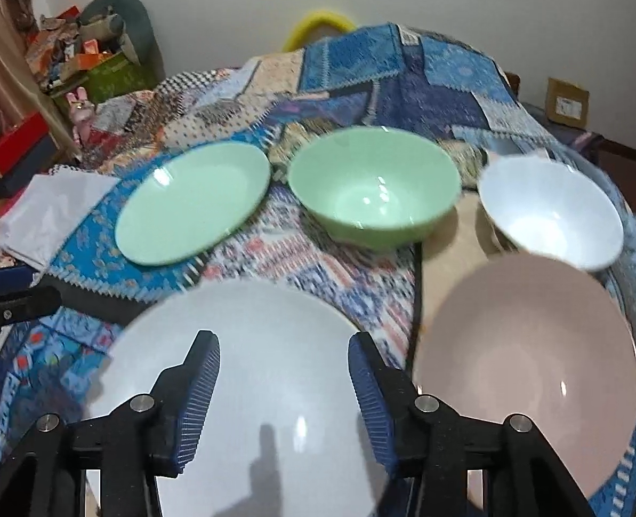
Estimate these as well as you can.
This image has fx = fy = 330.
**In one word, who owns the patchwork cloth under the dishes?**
I can't tell who owns it from the photo.

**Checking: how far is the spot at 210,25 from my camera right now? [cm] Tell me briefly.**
129.9 centimeters or so.

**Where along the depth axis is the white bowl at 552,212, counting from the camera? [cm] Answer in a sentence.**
I'd say 26.2 centimeters.

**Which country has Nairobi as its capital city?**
Nairobi is the capital of Kenya.

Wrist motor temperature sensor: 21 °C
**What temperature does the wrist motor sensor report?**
21 °C

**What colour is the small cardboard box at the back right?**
The small cardboard box is brown.

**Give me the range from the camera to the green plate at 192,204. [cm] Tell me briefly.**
Looks like 34.1 centimeters.

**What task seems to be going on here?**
Handling or sorting dishes

